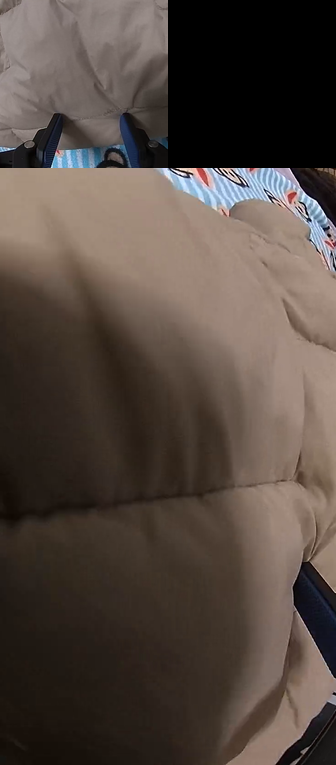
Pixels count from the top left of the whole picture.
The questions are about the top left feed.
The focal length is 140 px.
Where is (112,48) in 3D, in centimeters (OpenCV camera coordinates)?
(1.9, -2.4, 9.0)

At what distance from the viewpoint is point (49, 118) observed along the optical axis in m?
0.130

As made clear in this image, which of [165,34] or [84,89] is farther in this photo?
[84,89]

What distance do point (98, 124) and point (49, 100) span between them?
4.6 cm

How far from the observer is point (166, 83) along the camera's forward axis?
84 millimetres

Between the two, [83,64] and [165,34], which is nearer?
[165,34]

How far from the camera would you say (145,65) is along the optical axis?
8.5cm

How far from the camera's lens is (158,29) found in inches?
3.06

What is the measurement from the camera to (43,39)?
0.342 feet

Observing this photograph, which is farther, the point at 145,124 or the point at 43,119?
the point at 43,119

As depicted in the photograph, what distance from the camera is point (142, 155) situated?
0.068 meters

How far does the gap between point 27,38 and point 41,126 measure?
0.088 metres

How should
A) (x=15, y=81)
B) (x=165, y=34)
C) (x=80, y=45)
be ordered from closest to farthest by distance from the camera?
(x=165, y=34) → (x=80, y=45) → (x=15, y=81)

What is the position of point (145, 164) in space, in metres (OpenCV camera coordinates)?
(0.033, 0.044, 0.063)

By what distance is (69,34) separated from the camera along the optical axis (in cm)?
9.7

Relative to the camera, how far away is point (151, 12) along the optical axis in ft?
0.254

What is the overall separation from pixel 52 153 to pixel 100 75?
6.6 centimetres

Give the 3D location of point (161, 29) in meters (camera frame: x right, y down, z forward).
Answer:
(0.050, -0.035, 0.077)

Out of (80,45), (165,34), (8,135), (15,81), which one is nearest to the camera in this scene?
(165,34)

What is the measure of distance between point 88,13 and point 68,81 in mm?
52

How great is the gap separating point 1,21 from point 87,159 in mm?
185

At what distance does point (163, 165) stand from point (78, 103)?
0.254ft

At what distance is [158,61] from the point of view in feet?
0.265
